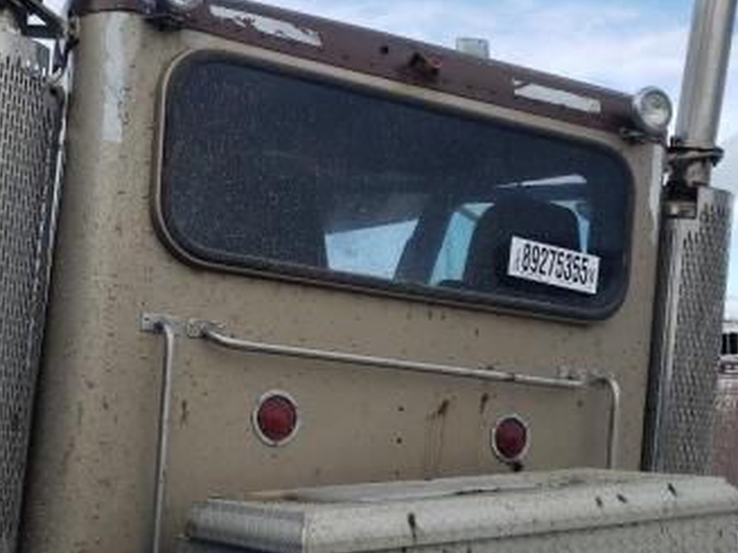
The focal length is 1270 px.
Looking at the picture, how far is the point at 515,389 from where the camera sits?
336 centimetres

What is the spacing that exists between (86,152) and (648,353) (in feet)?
5.77

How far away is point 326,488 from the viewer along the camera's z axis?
2.89m

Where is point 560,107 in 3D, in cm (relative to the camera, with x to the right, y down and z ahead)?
(51, -45, 351)

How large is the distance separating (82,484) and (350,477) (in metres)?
0.68

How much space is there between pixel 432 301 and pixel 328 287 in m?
0.31

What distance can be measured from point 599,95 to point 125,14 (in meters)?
1.43

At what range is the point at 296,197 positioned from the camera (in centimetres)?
305

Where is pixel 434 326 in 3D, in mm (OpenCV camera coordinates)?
(164, 126, 3215)

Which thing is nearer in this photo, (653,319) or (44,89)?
(44,89)

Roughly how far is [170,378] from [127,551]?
39 cm

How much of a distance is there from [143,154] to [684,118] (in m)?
1.71

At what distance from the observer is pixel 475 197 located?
3350 mm

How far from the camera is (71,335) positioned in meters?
2.68

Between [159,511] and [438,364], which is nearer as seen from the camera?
[159,511]

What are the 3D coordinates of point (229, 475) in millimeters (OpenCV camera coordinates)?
(-317, 450, 2853)

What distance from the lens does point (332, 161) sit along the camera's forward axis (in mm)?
3111

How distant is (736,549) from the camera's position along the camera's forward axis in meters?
2.95

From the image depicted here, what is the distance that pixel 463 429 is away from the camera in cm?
326

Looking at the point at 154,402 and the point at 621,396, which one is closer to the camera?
the point at 154,402

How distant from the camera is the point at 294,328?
118 inches
